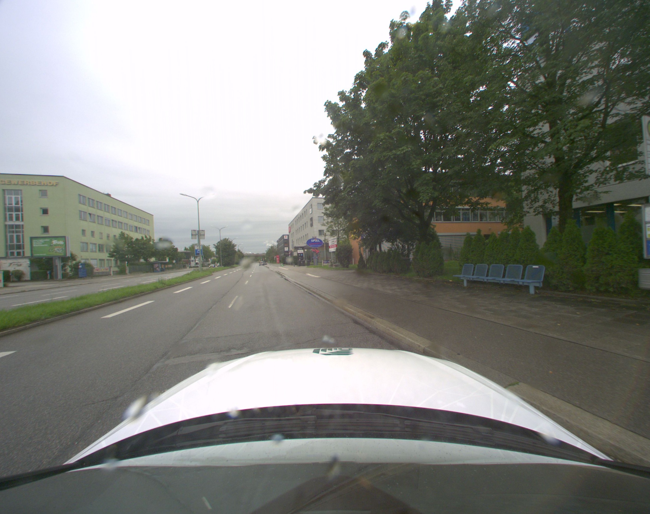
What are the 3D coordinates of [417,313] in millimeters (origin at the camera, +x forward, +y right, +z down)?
(5891, 2138, 1378)

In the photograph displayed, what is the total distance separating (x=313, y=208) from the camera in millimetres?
56499

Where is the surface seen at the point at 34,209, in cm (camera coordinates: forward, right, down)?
(4475, -5429, -841)

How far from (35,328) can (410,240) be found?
19557 millimetres

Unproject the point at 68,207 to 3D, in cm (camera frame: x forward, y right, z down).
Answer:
(4684, -5026, -905)

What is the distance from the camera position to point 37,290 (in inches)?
889

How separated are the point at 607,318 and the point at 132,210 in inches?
3653

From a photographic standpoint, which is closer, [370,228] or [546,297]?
[546,297]

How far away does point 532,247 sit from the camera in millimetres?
6836

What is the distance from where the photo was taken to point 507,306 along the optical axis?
5.75 metres

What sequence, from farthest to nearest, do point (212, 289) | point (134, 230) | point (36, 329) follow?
point (134, 230) > point (212, 289) > point (36, 329)

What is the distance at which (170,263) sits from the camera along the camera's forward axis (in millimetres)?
72990

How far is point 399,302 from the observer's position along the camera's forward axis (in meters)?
7.31

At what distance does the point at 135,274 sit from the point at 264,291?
174 feet

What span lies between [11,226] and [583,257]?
2984 inches

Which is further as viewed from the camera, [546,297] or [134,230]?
[134,230]

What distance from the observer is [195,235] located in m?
35.6

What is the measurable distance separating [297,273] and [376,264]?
10.4 metres

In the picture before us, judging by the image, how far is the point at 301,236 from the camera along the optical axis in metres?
74.0

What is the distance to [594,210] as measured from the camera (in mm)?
14865

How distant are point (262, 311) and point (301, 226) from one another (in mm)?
66240

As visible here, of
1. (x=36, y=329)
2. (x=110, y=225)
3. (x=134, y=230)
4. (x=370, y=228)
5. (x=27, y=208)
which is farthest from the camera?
(x=134, y=230)

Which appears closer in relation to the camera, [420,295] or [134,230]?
[420,295]
